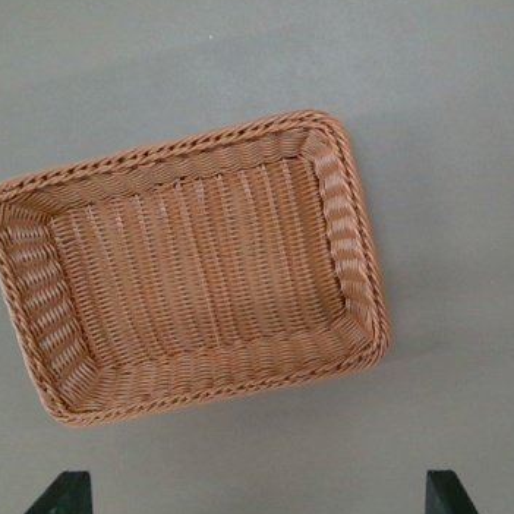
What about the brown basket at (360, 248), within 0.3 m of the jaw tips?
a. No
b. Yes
a.
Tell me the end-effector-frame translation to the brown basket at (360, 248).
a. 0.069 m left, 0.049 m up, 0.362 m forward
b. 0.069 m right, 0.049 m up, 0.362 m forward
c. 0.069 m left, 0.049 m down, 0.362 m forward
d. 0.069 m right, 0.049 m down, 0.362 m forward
b.
